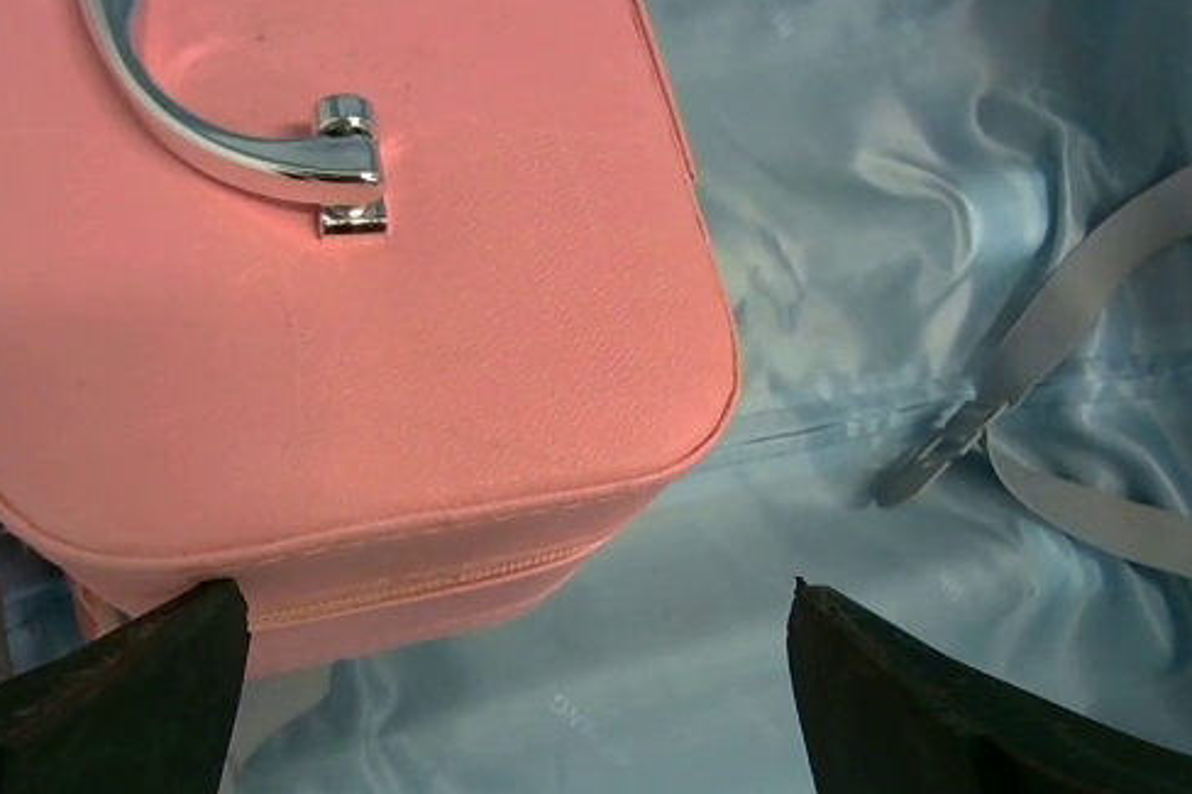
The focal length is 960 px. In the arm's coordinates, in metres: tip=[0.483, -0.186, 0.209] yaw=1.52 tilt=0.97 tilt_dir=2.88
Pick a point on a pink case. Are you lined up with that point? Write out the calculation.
Pink case: pixel (394, 428)
Where the gripper would land if lowered straight down: (455, 591)
Error right in the image ≈ -0.019 m
Error up in the image ≈ 0.027 m
Image right, in the arm's axes = (cos(yaw), sin(yaw)) = (cos(1.52), sin(1.52)) = (0.051, 0.999)
Image up, in the arm's axes = (-sin(yaw), cos(yaw)) = (-0.999, 0.051)
Move = error right * image right + error up * image up = -0.019 * (0.051, 0.999) + 0.027 * (-0.999, 0.051) = (-0.028, -0.018) m
Goal = tip + move = (0.483, -0.186) + (-0.028, -0.018) = (0.455, -0.204) m
Distance to move = sqrt((-0.028)^2 + (-0.018)^2) = 0.033 m
Lined up (within 0.02 m)? 0.033 >= 0.02, so no
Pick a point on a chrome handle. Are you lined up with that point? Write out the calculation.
Chrome handle: pixel (328, 167)
Where the gripper would land if lowered straight down: (455, 591)
Error right in the image ≈ -0.030 m
Error up in the image ≈ 0.069 m
Image right, in the arm's axes = (cos(yaw), sin(yaw)) = (cos(1.52), sin(1.52)) = (0.051, 0.999)
Image up, in the arm's axes = (-sin(yaw), cos(yaw)) = (-0.999, 0.051)
Move = error right * image right + error up * image up = -0.030 * (0.051, 0.999) + 0.069 * (-0.999, 0.051) = (-0.070, -0.026) m
Goal = tip + move = (0.483, -0.186) + (-0.070, -0.026) = (0.413, -0.212) m
Distance to move = sqrt((-0.070)^2 + (-0.026)^2) = 0.075 m
Lined up (within 0.02 m)? 0.075 >= 0.02, so no
